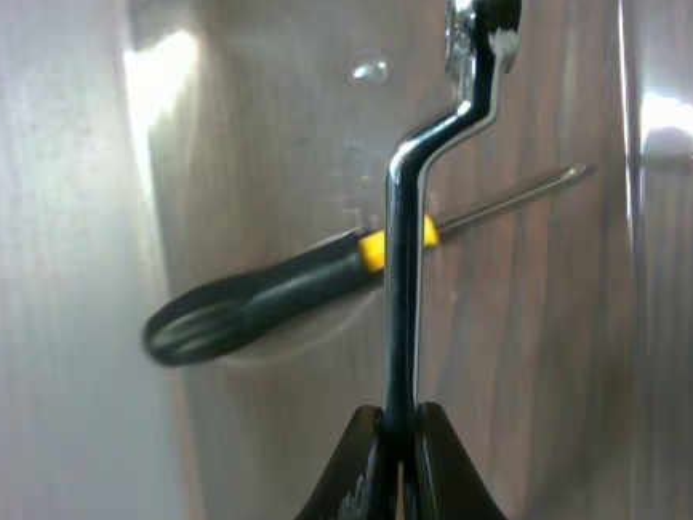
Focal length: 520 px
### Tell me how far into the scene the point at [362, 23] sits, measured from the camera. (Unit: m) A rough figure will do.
About 0.17 m from the camera.

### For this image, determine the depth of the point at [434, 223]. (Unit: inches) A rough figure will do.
7 in or so.

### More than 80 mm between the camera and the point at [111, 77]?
yes

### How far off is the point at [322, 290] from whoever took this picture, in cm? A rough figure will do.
The point at [322, 290] sits about 17 cm away.

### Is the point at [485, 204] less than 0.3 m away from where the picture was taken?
yes

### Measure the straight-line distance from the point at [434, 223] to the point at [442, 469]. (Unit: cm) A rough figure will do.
Approximately 11 cm.

